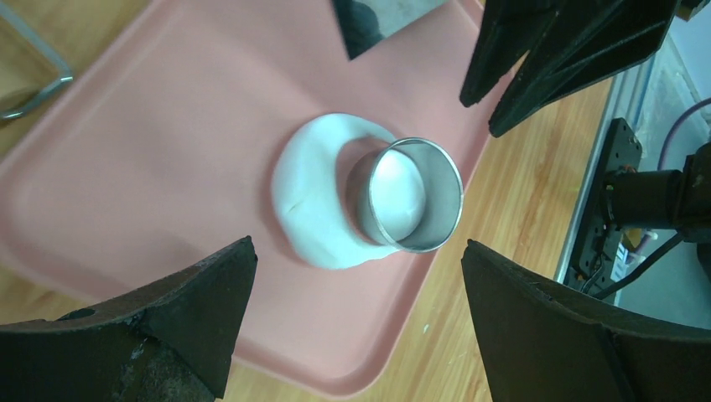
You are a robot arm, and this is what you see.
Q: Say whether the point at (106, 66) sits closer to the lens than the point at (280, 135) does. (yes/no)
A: Yes.
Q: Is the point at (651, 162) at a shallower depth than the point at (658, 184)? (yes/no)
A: No.
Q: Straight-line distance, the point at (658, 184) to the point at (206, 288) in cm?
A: ~43.1 cm.
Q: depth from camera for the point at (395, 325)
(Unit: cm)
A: ~25.0 cm.
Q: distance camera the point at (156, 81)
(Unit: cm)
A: ~17.8 cm.
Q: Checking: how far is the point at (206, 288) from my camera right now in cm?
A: ~10.1 cm.
